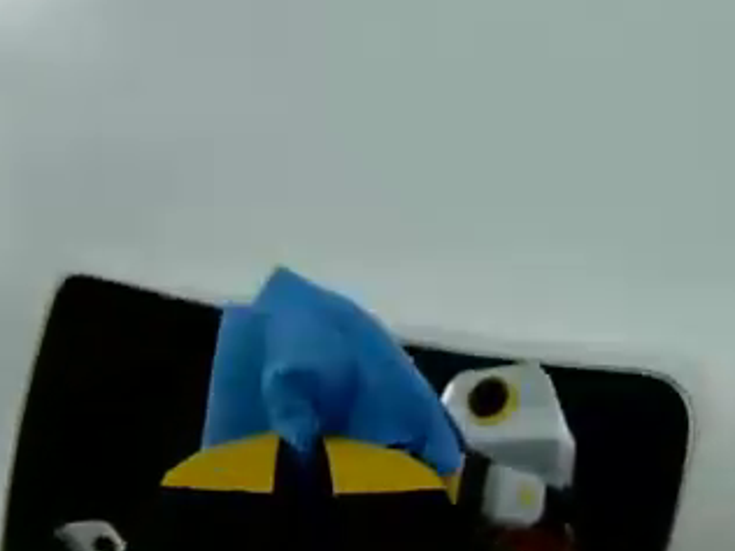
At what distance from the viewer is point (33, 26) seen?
0.255 m

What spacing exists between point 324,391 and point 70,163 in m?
0.175

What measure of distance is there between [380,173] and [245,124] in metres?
0.060

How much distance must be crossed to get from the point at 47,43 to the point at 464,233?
28.5cm

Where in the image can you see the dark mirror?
(98, 405)

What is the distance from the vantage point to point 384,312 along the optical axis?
14.7 cm

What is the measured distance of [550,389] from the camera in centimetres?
12.2

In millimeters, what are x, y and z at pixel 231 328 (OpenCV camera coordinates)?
(-37, 15, 130)

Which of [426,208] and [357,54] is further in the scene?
[357,54]

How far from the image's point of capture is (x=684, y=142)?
0.135 meters

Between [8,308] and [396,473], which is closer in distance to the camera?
[396,473]

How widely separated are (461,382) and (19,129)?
0.877 feet

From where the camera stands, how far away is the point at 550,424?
4.69 inches

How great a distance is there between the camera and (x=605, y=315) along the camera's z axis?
131 millimetres

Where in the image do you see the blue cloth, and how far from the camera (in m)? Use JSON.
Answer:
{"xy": [312, 359], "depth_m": 0.120}

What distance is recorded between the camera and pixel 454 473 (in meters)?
0.118

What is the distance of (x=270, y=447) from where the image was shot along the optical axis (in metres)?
0.102

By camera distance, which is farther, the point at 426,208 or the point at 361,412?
the point at 426,208

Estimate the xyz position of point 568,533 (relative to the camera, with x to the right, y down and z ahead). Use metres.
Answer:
(0.057, 0.070, 0.113)
